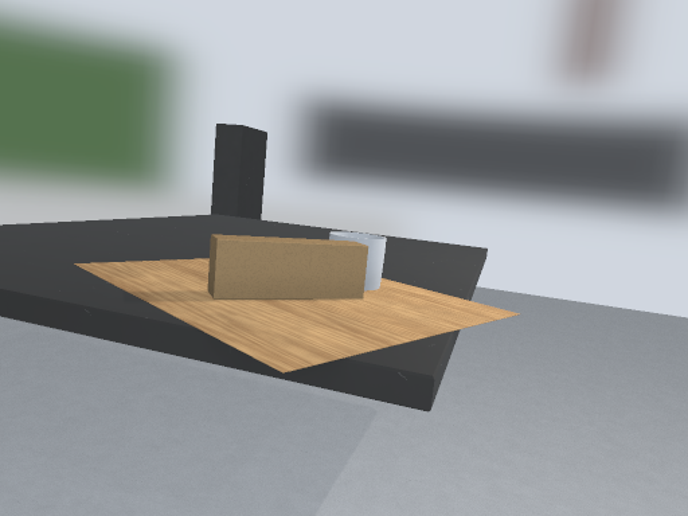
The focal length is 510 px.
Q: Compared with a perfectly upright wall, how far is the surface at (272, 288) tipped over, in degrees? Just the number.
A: 0
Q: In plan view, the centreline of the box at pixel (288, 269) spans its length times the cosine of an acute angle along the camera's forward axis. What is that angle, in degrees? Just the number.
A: 66
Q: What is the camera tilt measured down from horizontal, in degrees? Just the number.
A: 8
